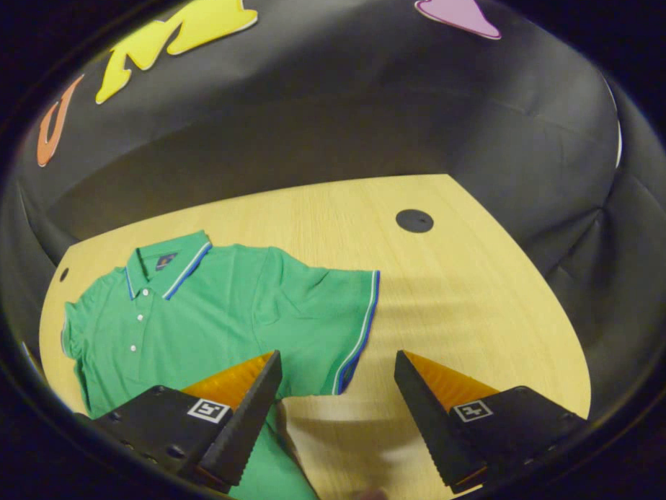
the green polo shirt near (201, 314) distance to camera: 220 mm
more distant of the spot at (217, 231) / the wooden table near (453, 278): the spot at (217, 231)
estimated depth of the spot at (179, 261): 273 mm
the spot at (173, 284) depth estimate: 245 mm
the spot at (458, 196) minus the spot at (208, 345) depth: 161 mm
